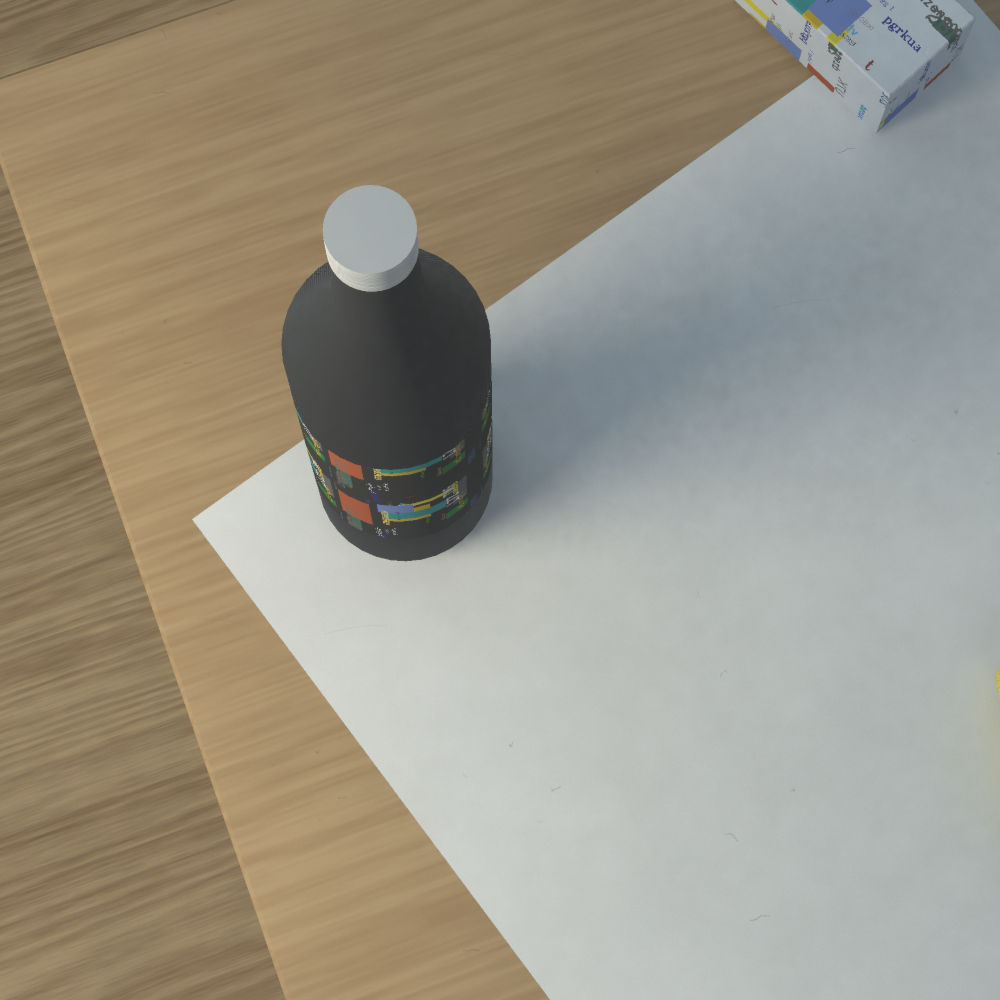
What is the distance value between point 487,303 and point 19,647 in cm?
72.4

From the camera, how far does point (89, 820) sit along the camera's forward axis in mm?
1692

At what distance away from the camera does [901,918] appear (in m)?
1.035

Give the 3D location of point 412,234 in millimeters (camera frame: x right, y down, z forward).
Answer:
(-28, -84, 791)

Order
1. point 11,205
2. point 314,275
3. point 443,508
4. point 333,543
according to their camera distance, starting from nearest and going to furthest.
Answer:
point 314,275 < point 443,508 < point 333,543 < point 11,205

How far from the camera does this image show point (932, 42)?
108.9 centimetres

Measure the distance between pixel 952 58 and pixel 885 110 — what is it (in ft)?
0.161

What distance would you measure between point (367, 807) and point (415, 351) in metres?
0.262

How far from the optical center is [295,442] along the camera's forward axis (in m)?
1.088

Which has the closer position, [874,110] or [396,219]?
[396,219]

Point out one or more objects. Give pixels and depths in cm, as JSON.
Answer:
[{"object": "bottle", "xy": [391, 382], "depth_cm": 86.7}]

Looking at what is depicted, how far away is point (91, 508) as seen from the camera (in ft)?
5.731

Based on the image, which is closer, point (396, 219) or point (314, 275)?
point (396, 219)

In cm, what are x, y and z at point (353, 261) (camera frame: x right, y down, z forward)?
(-4.6, -7.6, 78.9)

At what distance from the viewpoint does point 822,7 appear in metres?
1.094

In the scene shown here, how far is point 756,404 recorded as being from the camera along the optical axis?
3.579ft

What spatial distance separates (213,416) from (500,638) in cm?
16.0

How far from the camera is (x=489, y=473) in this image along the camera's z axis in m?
1.044
